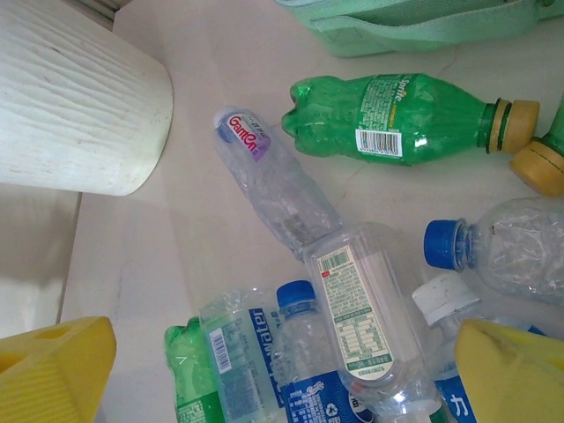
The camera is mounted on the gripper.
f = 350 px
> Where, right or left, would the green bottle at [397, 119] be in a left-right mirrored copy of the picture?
left
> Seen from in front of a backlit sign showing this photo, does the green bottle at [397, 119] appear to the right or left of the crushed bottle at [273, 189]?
right
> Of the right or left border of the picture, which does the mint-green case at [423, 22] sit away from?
left
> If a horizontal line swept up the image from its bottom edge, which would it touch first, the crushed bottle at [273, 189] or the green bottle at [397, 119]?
the crushed bottle
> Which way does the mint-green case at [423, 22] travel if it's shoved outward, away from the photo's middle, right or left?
right
